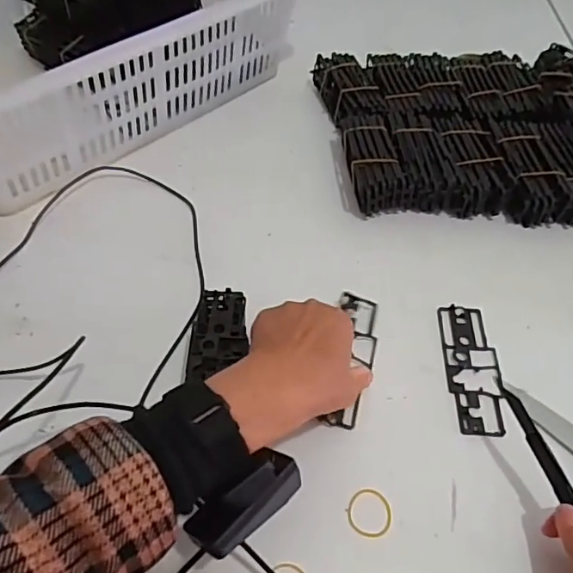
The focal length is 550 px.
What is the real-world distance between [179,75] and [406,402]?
42.6 cm

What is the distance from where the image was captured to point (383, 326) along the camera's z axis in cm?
48.4

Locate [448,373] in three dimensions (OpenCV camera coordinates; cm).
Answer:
(13.6, 7.3, 45.9)

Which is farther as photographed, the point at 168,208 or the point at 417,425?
the point at 168,208

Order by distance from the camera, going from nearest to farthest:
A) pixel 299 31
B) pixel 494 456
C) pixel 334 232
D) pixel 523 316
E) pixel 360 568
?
pixel 360 568, pixel 494 456, pixel 523 316, pixel 334 232, pixel 299 31

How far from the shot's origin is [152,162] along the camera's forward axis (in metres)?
0.631

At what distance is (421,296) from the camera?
20.15 inches

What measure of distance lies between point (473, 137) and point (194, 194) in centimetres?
31.0

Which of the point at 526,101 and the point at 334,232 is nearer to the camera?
the point at 334,232

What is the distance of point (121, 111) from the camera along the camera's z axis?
0.577 meters

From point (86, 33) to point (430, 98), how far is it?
43.3 cm

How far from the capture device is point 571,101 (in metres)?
0.641

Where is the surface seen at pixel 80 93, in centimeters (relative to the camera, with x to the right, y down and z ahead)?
(-19.5, -18.3, 51.8)

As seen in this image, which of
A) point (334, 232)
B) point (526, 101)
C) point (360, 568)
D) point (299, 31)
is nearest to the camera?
point (360, 568)

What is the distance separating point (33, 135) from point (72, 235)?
10.0 cm

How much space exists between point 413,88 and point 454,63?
8.8 cm

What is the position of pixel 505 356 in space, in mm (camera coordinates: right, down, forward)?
(188, 60, 470)

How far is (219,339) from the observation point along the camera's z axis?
1.434ft

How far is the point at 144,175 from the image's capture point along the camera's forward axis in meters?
0.609

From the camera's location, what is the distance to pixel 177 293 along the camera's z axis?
50.5cm

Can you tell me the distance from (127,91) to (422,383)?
0.410 metres

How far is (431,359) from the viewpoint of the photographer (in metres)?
0.469

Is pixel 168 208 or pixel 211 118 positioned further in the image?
pixel 211 118
